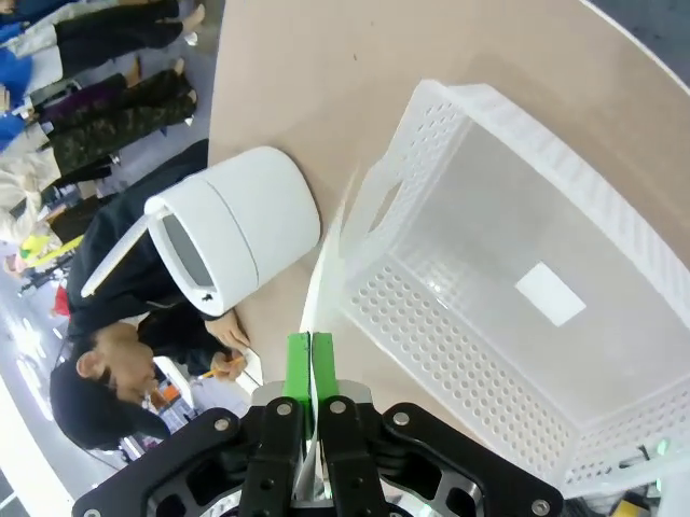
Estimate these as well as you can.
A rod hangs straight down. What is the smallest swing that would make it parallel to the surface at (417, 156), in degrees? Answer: 7
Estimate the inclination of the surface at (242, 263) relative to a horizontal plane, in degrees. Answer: 89
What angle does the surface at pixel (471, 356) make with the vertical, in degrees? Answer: 6
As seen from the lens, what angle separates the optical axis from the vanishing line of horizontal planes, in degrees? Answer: 36
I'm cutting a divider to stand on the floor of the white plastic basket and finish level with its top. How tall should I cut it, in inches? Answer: 2.9
